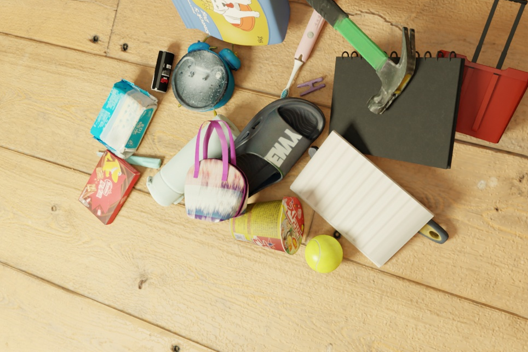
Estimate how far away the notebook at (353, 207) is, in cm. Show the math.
Endpoints: (309, 160), (406, 242)
Real size ≈ 21.6 cm
Apparent size = √((406 - 309)² + (242 - 160)²) = 127 px
Focal length ≈ 500 px
Distance = focal length × real size / apparent size = 500 × 21.6 / 127 = 85.0 cm
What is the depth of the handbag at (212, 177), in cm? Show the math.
Endpoints: (220, 120), (212, 221)
Real size ≈ 17.6 cm
Apparent size = √((220 - 212)² + (221 - 120)²) = 101 px
Distance = focal length × real size / apparent size = 500 × 17.6 / 101 = 87.1 cm
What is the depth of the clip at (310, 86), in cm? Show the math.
Endpoints: (297, 87), (323, 78)
Real size ≈ 5.2 cm
Apparent size = √((323 - 297)² + (87 - 78)²) = 28 px
Distance = focal length × real size / apparent size = 500 × 5.2 / 28 = 92.9 cm
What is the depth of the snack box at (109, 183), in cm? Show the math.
Endpoints: (125, 160), (93, 214)
Real size ≈ 12.9 cm
Apparent size = √((125 - 93)² + (214 - 160)²) = 63 px
Distance = focal length × real size / apparent size = 500 × 12.9 / 63 = 102.4 cm
